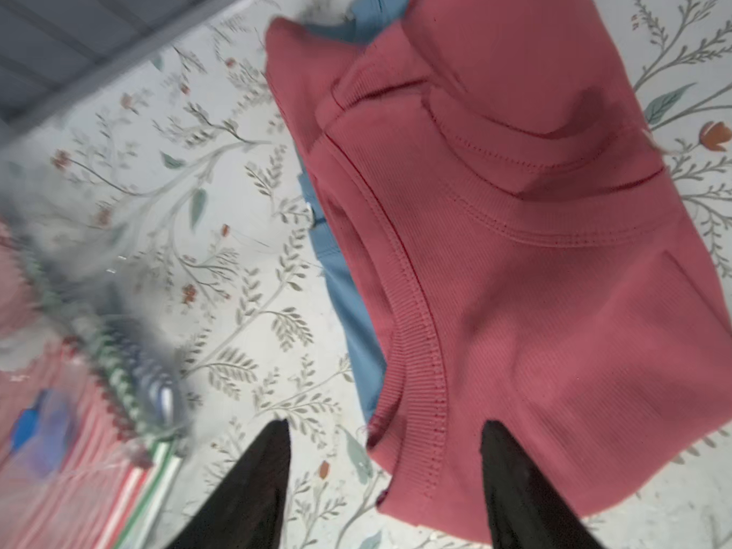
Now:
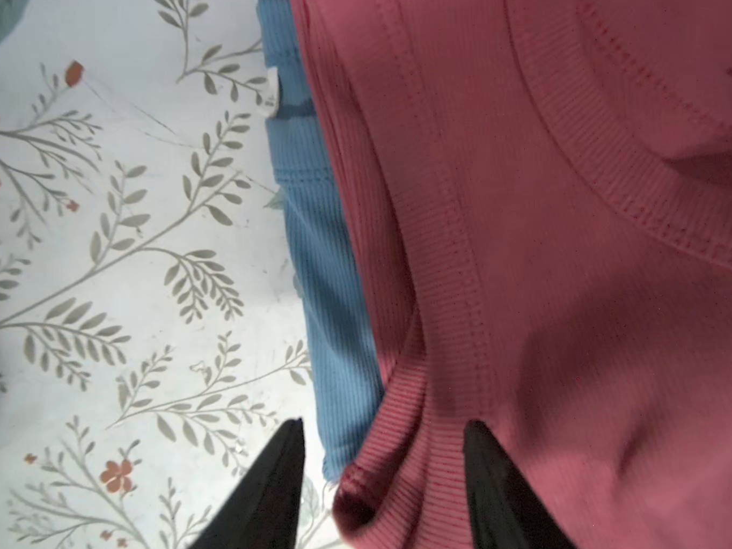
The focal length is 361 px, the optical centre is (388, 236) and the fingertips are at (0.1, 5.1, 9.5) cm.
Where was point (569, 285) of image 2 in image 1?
[473, 280]
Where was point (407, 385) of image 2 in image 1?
[397, 361]
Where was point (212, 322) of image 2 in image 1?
[297, 349]
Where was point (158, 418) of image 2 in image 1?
[274, 413]
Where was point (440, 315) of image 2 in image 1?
[402, 312]
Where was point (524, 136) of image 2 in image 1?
[431, 203]
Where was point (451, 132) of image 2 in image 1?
[391, 212]
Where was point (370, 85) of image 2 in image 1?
[346, 200]
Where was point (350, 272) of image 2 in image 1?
[361, 302]
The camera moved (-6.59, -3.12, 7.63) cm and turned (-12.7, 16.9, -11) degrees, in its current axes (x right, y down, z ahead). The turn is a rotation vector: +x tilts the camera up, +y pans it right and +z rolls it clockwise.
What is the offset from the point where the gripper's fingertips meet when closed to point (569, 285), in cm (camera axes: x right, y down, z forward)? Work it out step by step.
Same point in image 1: (473, 280)
Lens distortion: small
With the camera's turn undone = (473, 280) rotated by (12.7, -16.9, 11) degrees = (363, 204)
Parallax in x = 363 - 569 = -206 px
Pixels from centre = 363 - 388 = -25 px
Depth = (focal length * move right - pixels from centre * move ahead) / parallax = (361 * (-6.59) - (-25) * 7.63) / (-206) = (-2378.99 - (-190.75)) / (-206) = -2188.24 / (-206) = 10.6 cm
Right of the camera = (x - centre x) * depth / focal length = (569 - 388) * 10.6 / 361 = 5.3 cm
Down from the camera = (y - centre y) * depth / focal length = (285 - 236) * 10.6 / 361 = 1.4 cm
From the fingertips = (right, down, depth) - fingertips = (5.3, 1.4, 10.6) - (0.1, 5.1, 9.5) = (5.2, -3.7, 1.1) cm
Would the fingertips close on that exact spot? no
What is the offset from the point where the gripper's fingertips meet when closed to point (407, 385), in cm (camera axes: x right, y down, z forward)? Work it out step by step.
Same point in image 1: (397, 361)
Lens distortion: small
With the camera's turn undone = (397, 361) rotated by (12.7, -16.9, 11) degrees = (274, 269)
Parallax in x = 274 - 407 = -133 px
Pixels from centre = 274 - 388 = -114 px
Depth = (focal length * move right - pixels from centre * move ahead) / parallax = (361 * (-6.59) - (-114) * 7.63) / (-133) = (-2378.99 - (-869.82)) / (-133) = -1509.17 / (-133) = 11.3 cm
Right of the camera ~ 0.6 cm
Down from the camera ~ 4.4 cm
From the fingertips = (right, down, depth) - fingertips = (0.6, 4.4, 11.3) - (0.1, 5.1, 9.5) = (0.5, -0.7, 1.8) cm
Would the fingertips close on that exact spot? no
